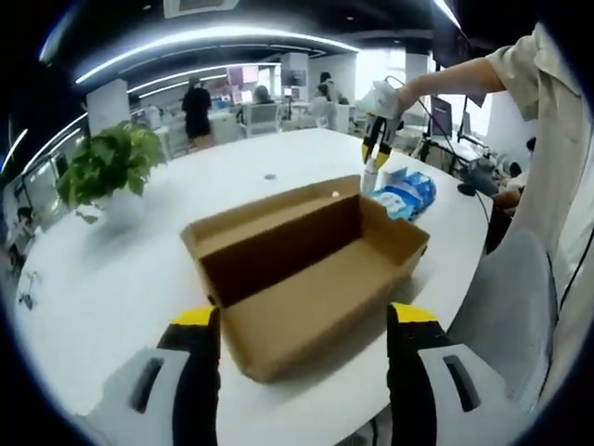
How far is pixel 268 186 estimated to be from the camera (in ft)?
1.824

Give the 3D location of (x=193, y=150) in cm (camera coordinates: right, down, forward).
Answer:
(-172.9, -109.7, 257.2)

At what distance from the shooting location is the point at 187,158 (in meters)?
0.844

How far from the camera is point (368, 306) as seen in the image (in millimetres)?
210

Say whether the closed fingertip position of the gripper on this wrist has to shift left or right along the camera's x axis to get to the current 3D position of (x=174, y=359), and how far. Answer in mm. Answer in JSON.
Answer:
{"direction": "left", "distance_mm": 47}

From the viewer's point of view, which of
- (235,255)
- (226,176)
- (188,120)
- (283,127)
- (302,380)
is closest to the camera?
(302,380)

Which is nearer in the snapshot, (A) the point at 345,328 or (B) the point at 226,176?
(A) the point at 345,328

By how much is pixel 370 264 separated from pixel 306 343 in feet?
0.690

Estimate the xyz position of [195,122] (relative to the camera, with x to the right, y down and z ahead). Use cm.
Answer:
(-150.9, -137.2, 216.1)

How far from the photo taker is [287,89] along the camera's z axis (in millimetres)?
3219

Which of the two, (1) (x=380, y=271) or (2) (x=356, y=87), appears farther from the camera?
(2) (x=356, y=87)

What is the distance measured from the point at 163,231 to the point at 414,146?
9.122 ft

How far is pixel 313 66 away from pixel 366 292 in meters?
7.194

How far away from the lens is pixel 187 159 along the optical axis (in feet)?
2.711

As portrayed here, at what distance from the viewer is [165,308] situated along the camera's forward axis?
239 millimetres

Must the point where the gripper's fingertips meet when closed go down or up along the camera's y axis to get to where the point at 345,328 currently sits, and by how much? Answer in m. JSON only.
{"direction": "down", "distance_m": 0.090}

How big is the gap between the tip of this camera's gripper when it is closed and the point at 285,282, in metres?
0.182

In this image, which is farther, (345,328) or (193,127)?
(193,127)

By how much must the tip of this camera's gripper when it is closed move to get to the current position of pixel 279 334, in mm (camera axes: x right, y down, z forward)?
(-30, 99, 102)

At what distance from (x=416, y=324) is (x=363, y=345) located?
17.2 centimetres

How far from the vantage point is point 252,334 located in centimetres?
22.4

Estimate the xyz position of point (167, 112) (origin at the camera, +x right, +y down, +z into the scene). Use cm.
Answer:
(-374.7, -296.8, 378.2)

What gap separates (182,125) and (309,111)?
211.4 cm

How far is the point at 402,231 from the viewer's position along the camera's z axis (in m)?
0.289

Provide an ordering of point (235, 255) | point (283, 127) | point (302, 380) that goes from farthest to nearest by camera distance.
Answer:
point (283, 127) → point (235, 255) → point (302, 380)

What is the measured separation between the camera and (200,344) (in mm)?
64

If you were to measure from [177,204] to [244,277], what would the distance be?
37.7 centimetres
